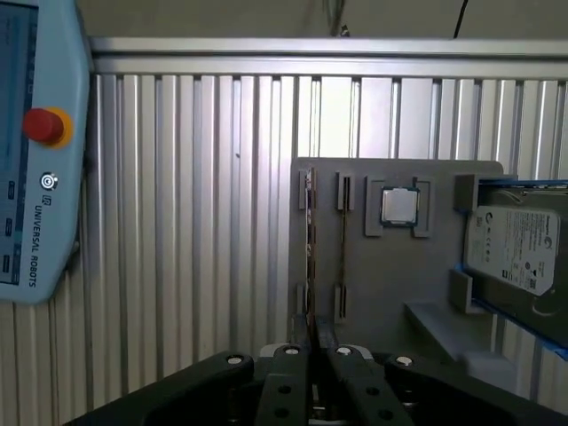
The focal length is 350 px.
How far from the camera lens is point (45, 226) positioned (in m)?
0.326

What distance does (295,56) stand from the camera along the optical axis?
346 millimetres

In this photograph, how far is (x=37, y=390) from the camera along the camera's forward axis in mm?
383

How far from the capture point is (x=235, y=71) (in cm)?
34.5

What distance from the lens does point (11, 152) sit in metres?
0.328

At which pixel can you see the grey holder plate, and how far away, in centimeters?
[382, 294], 35.0 centimeters

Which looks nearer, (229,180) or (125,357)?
(229,180)

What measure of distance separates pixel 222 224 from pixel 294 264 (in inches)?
3.29

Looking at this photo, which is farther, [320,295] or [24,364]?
[24,364]

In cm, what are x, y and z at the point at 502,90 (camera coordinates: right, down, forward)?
(21.1, -12.1, 33.5)

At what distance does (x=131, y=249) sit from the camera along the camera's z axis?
0.363 metres

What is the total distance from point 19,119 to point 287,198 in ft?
0.859

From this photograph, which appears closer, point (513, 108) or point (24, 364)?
point (513, 108)

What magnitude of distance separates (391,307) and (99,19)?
0.423 metres

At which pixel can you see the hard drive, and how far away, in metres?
(515, 244), 0.262 metres

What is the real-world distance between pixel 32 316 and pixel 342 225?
347mm

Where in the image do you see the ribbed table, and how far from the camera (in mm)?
(178, 223), 360 mm

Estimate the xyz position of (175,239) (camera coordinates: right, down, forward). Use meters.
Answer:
(-0.113, 0.023, 0.362)

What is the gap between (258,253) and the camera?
359 mm

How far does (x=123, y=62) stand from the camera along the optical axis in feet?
1.149
